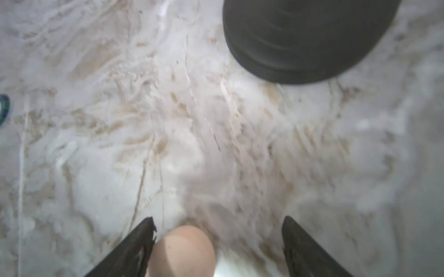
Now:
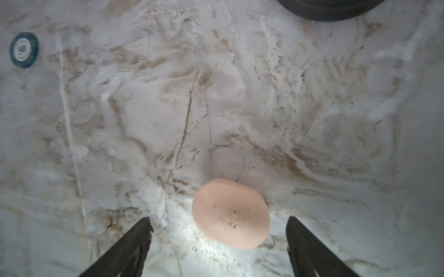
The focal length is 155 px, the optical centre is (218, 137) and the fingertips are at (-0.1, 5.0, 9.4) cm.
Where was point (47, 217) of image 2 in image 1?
out of view
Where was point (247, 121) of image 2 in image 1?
[205, 202]
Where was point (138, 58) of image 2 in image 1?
[96, 122]
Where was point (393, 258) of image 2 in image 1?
out of view
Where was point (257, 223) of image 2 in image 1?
out of view
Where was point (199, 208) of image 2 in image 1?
out of view
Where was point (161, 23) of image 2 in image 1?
[121, 86]
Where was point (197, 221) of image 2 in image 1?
out of view
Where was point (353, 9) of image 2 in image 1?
[324, 71]
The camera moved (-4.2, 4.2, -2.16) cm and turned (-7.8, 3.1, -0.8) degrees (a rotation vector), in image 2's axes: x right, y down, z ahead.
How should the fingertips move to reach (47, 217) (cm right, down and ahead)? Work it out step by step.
In image 1: out of view, so can't triangulate
Depth by eye ≈ 17.5 cm
Right of the camera ≈ -19.4 cm
Down from the camera ≈ 8.5 cm
Offset = (right, down, depth) - fingertips = (-19.4, 8.5, 17.5) - (-0.1, 5.0, 9.4) = (-19.3, 3.5, 8.1) cm
Between the fingers? no
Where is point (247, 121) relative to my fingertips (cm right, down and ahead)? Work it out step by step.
In image 1: (205, 202)
Lens distortion: small
Corrected for the turn = (205, 202) rotated by (7.8, -3.1, 0.8) degrees = (197, 178)
Shift in y = 178 - 121 = 57 px
Pixels from centre = 178 - 137 = 41 px
Depth = (focal length × move down - pixels from centre × move ahead) / shift = (155 × 4.2 - 41 × (-2.16)) / 57 = (651 - (-88.56)) / 57 = 739.56 / 57 = 13.0 cm
Right of the camera = (x - centre x) × depth / focal length = (247 - 218) × 13.0 / 155 = 2.4 cm
Down from the camera = (y - centre y) × depth / focal length = (121 - 137) × 13.0 / 155 = -1.3 cm
Offset = (right, down, depth) - fingertips = (2.4, -1.3, 13.0) - (-0.1, 5.0, 9.4) = (2.5, -6.3, 3.6) cm
Between the fingers? no
